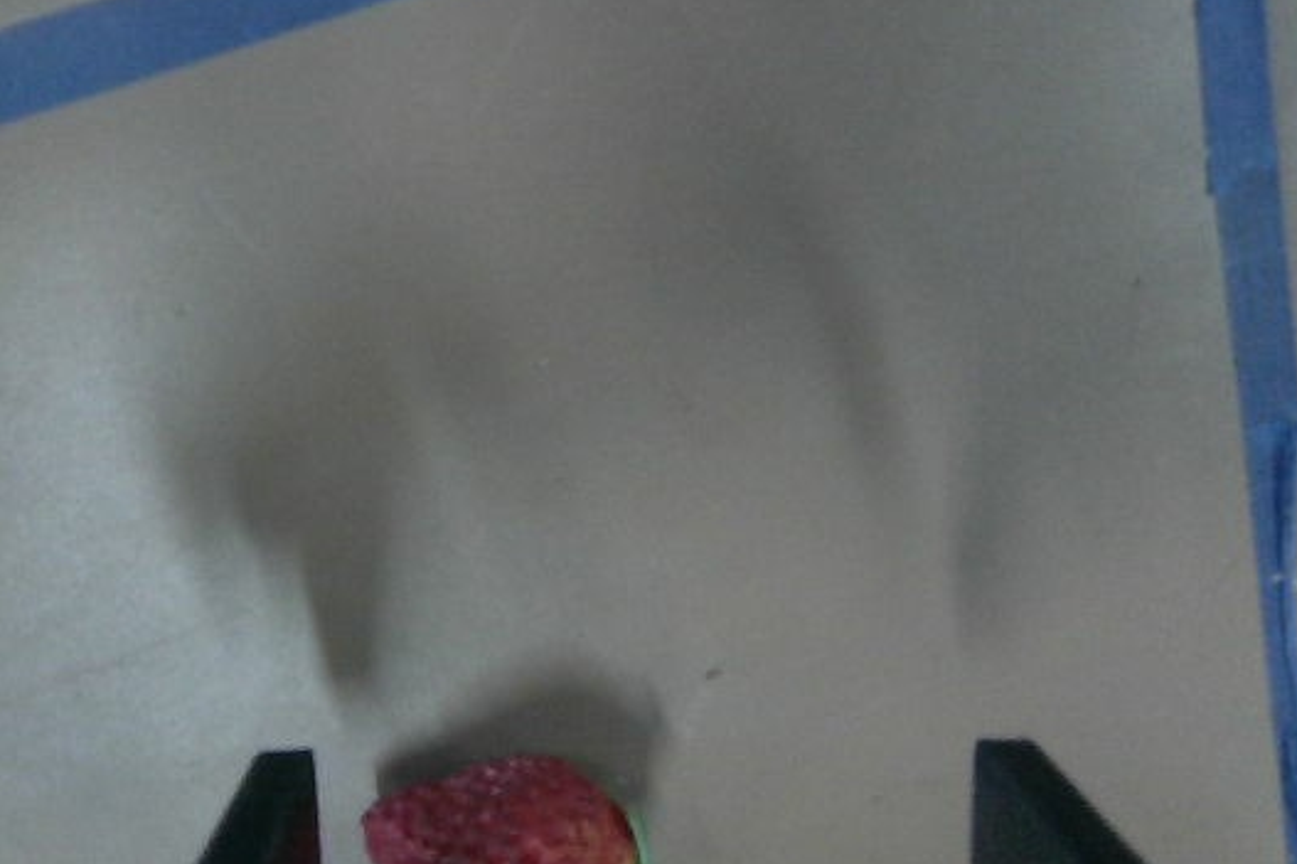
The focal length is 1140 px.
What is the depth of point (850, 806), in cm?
18.1
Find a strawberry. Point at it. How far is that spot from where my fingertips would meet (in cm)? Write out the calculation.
Where the fingertips would meet: pixel (639, 777), depth ≈ 16.0 cm
Strawberry: pixel (508, 855), depth ≈ 14.9 cm
Forward = object depth − fingertip depth = 14.9 − 16.0 = -1.1 cm
Right of the fingertips ≈ -1.8 cm
Down from the fingertips ≈ 0.6 cm
Total distance = √(forward² + right² + down²) = √((-1.1)² + (-1.8)² + 0.6²) = 2.2 cm
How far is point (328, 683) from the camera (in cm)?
16.2
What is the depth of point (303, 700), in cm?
16.2
